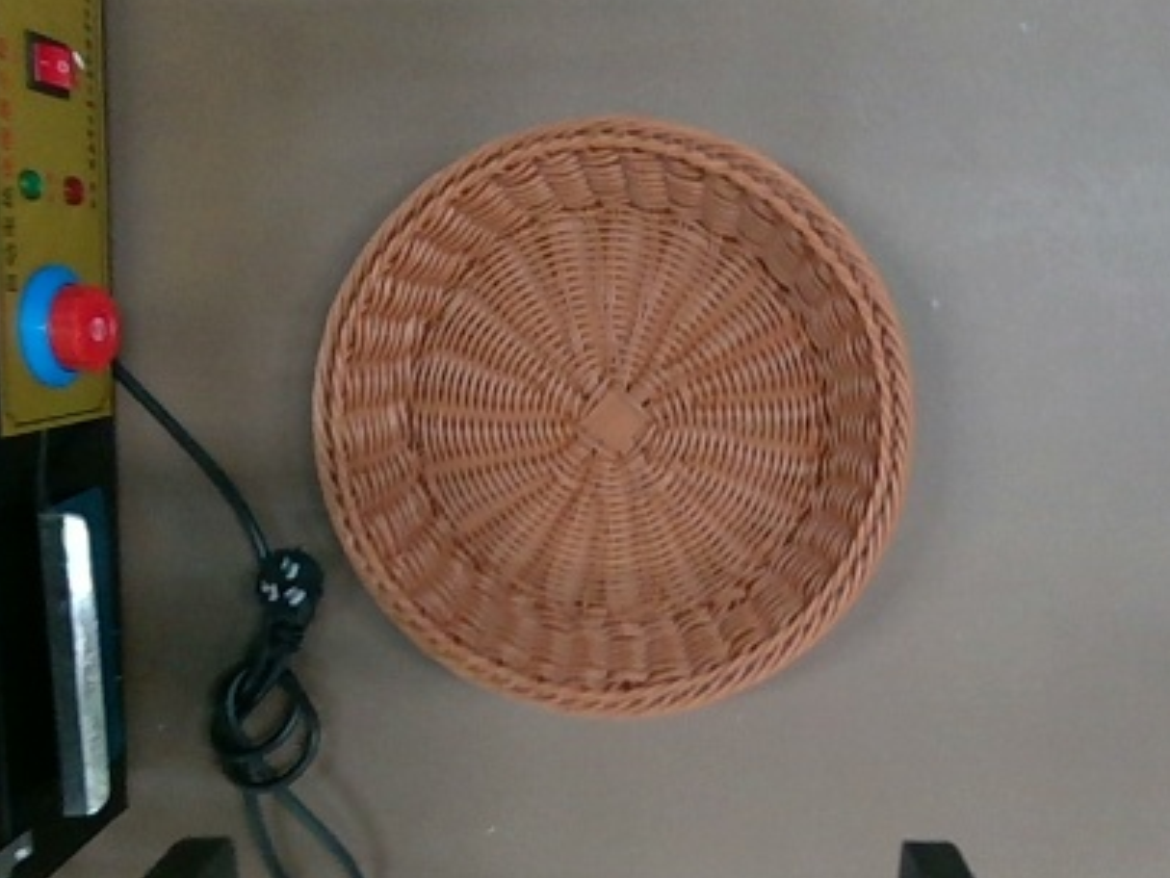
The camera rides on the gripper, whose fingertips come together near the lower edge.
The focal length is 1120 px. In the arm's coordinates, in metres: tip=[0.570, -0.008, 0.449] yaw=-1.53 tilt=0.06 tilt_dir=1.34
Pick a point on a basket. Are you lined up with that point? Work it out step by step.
Basket: pixel (611, 391)
Spot straight below the gripper: (680, 477)
Offset right in the picture ≈ -0.035 m
Offset up in the picture ≈ 0.044 m
Picture right, in the arm's axes = (cos(yaw), sin(yaw)) = (cos(-1.53), sin(-1.53)) = (0.041, -0.999)
Picture up, in the arm's axes = (-sin(yaw), cos(yaw)) = (0.999, 0.041)
Move = offset right · picture right + offset up · picture up = -0.035 · (0.041, -0.999) + 0.044 · (0.999, 0.041) = (0.043, 0.037) m
Goal = tip + move = (0.570, -0.008) + (0.043, 0.037) = (0.613, 0.029) m
Length of the move = √(0.043² + 0.037²) = 0.057 m
Lined up (within 0.02 m)? 0.057 ≥ 0.02, so no
